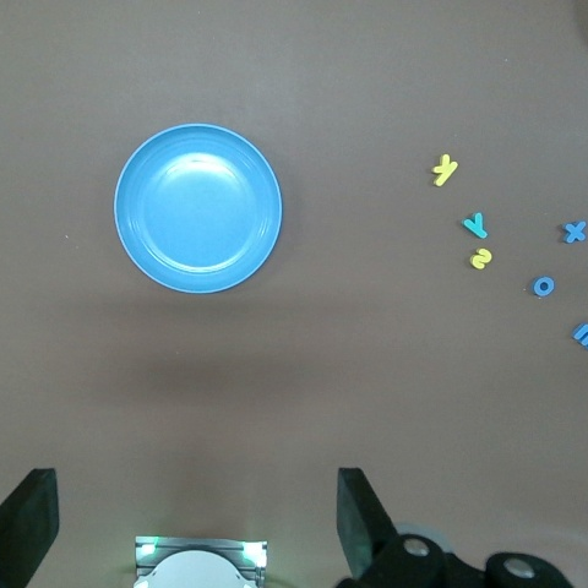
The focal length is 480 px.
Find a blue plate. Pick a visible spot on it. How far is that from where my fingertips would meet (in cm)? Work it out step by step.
Where the fingertips would meet: pixel (199, 478), depth ~ 16.4 cm
Blue plate: pixel (196, 201), depth ~ 57.3 cm
Forward = object depth - fingertip depth = 57.3 - 16.4 = 40.9 cm
Right of the fingertips ~ -2.9 cm
Down from the fingertips ~ -18.0 cm
Total distance = sqrt(forward**2 + right**2 + down**2) = sqrt(40.9**2 + (-2.9)**2 + (-18.0)**2) = 44.8 cm
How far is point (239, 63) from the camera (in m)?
0.542
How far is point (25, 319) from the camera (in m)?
0.616
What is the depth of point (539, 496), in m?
0.682
